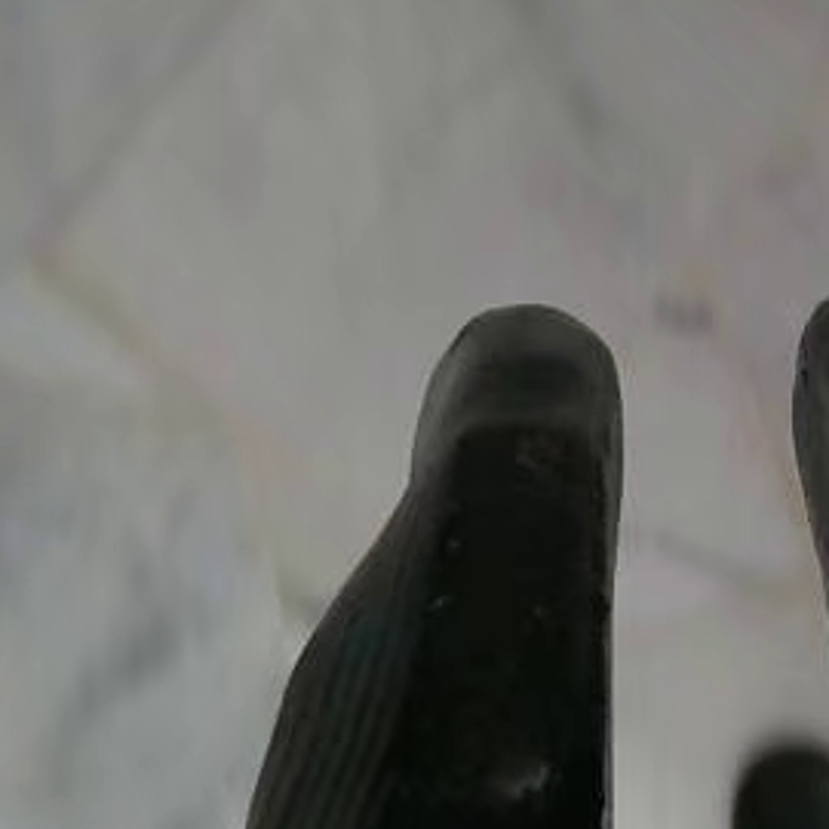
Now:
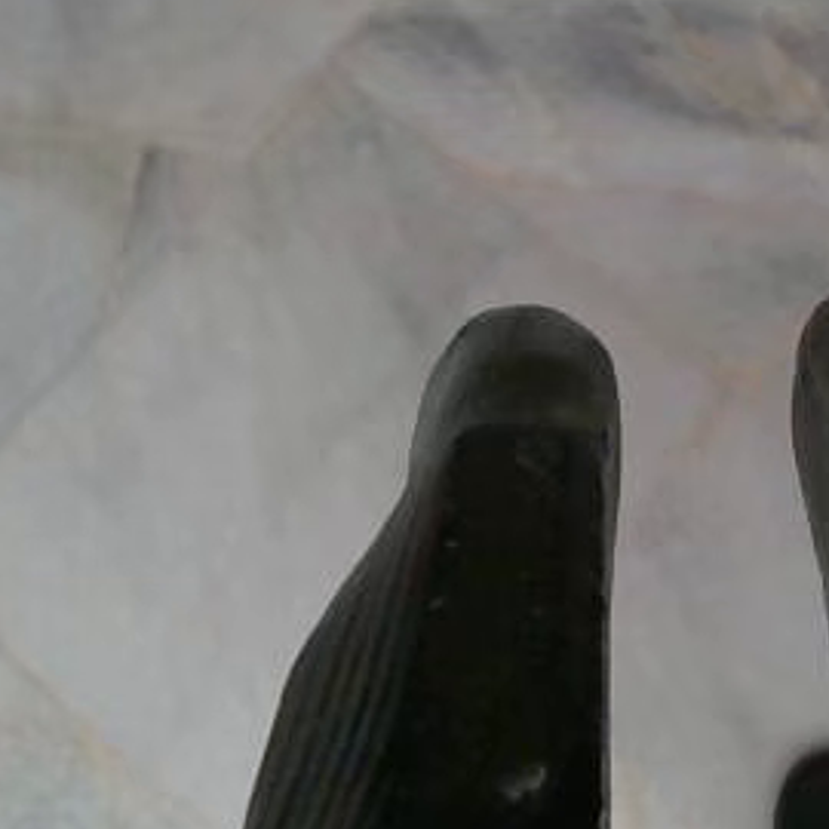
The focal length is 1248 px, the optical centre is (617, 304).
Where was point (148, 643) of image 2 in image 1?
[284, 324]
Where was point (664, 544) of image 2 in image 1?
[792, 192]
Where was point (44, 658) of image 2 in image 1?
[182, 346]
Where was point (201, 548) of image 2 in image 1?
[329, 230]
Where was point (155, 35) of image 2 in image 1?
out of view
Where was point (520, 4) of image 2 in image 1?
out of view
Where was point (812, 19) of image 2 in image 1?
out of view
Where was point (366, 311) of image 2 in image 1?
out of view
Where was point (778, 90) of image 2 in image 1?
out of view
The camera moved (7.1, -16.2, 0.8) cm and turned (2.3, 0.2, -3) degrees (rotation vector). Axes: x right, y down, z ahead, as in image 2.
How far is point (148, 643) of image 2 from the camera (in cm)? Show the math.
Same point in image 1: (284, 324)
Lens distortion: small
Corrected for the turn = (284, 324) rotated by (-2.3, -0.2, 3) degrees = (277, 357)
Disparity in y = 357 - 643 = -286 px
Pixels from centre = 357 - 304 = 53 px
Depth = (focal length * move down - pixels from centre * move ahead) / disparity = (1248 * (-16.2) - 53 * 0.8) / (-286) = (-20217.6 - 42.4) / (-286) = -20260 / (-286) = 70.8 cm
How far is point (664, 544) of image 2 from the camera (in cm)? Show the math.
Same point in image 1: (792, 192)
Lens distortion: small
Corrected for the turn = (792, 192) rotated by (-2.3, -0.2, 3) degrees = (791, 252)
Disparity in y = 252 - 544 = -292 px
Pixels from centre = 252 - 304 = -52 px
Depth = (focal length * move down - pixels from centre * move ahead) / disparity = (1248 * (-16.2) - (-52) * 0.8) / (-292) = (-20217.6 - (-41.6)) / (-292) = -20176 / (-292) = 69.1 cm
